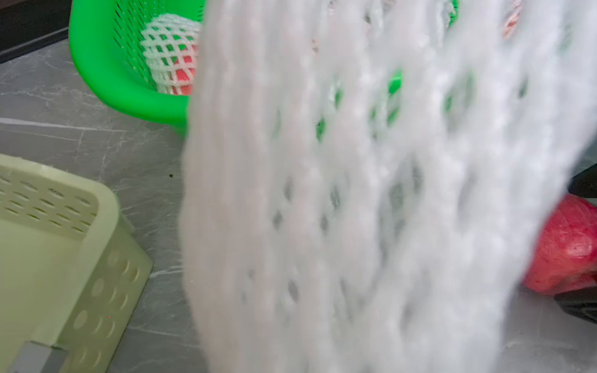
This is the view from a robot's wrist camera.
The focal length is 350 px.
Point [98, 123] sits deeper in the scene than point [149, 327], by 0.073 m.
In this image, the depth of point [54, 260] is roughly 0.237 m.
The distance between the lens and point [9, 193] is 0.208 m.
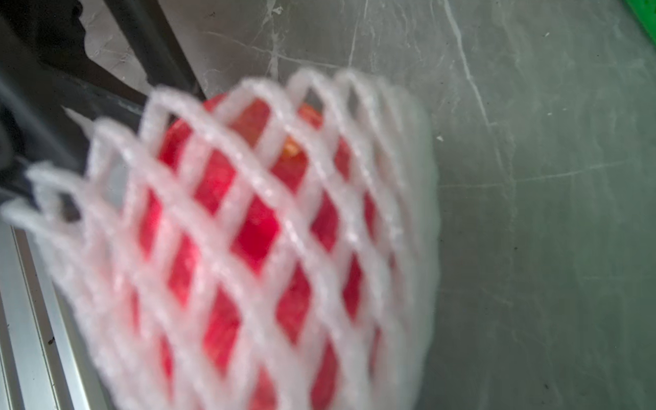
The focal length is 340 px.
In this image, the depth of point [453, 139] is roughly 0.168 m.
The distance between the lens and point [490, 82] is 0.171 m.
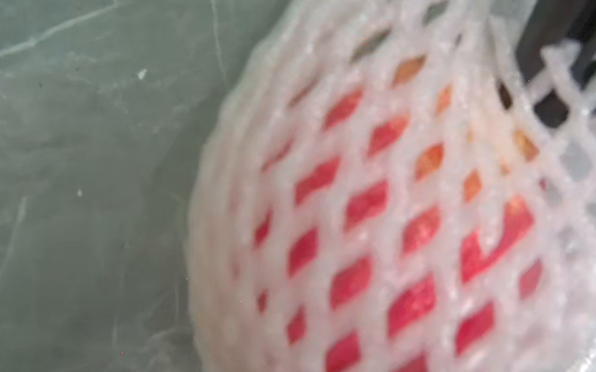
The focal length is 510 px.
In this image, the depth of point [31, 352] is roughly 0.165 m.
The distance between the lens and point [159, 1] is 0.167 m.
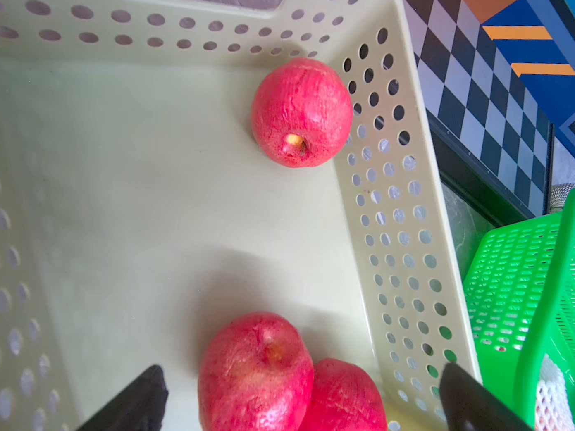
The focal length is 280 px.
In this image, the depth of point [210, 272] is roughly 0.174 m.
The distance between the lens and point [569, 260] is 0.195 m.
